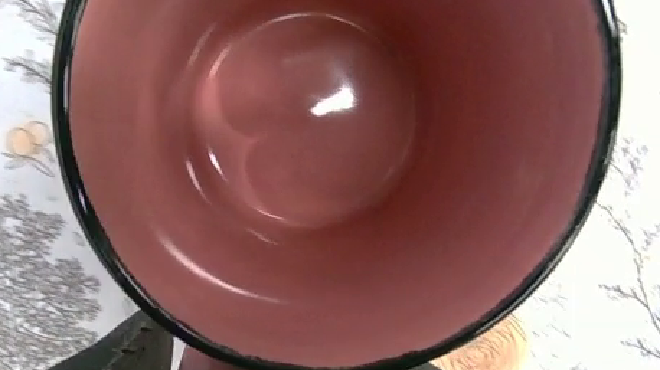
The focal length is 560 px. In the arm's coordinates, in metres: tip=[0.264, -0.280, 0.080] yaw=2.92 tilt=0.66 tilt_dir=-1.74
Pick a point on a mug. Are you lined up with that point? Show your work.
Mug: at (335, 102)
Spot straight below the gripper: (251, 317)
Offset right in the image ≈ 0.020 m
Offset up in the image ≈ 0.055 m
Image right, in the arm's axes = (cos(yaw), sin(yaw)) = (cos(2.92), sin(2.92)) = (-0.976, 0.220)
Image up, in the arm's axes = (-sin(yaw), cos(yaw)) = (-0.220, -0.976)
Move = offset right × image right + offset up × image up = 0.020 × (-0.976, 0.220) + 0.055 × (-0.220, -0.976) = (-0.032, -0.049) m
Target = tip + move = (0.264, -0.280) + (-0.032, -0.049) = (0.232, -0.329) m
Length of the move = √((-0.032)² + (-0.049)²) = 0.059 m
Lined up (within 0.02 m)? 0.059 ≥ 0.02, so no
